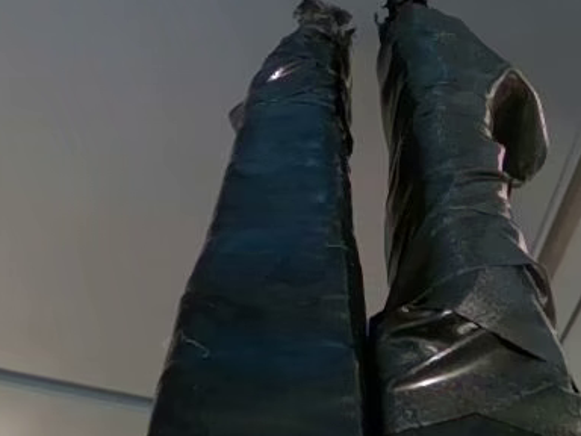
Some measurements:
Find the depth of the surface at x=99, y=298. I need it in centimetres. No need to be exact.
33 cm

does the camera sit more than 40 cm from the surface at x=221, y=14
no

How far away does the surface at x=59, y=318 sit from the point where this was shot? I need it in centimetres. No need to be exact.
35 cm

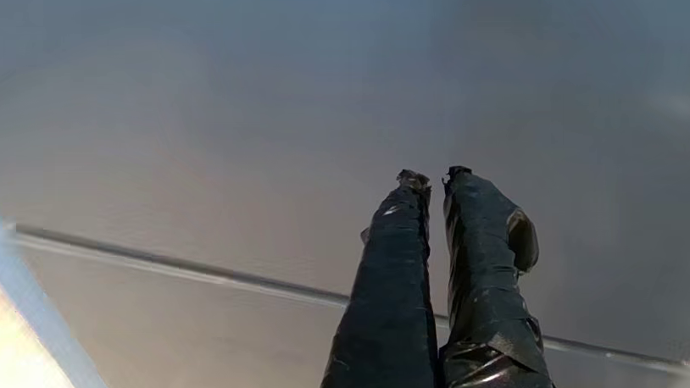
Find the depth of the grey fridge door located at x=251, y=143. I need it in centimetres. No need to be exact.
36 cm

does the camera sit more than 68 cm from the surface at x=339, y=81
no

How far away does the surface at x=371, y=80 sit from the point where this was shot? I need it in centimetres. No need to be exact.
31 cm

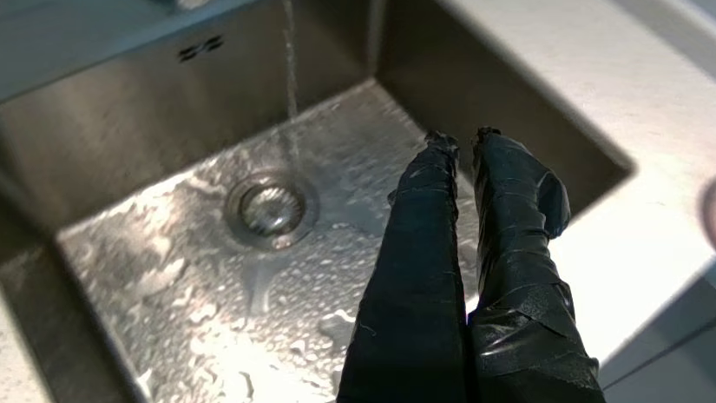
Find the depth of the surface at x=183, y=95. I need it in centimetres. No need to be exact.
64 cm

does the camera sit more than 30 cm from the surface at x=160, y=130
yes

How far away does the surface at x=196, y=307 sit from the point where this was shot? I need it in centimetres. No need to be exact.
65 cm

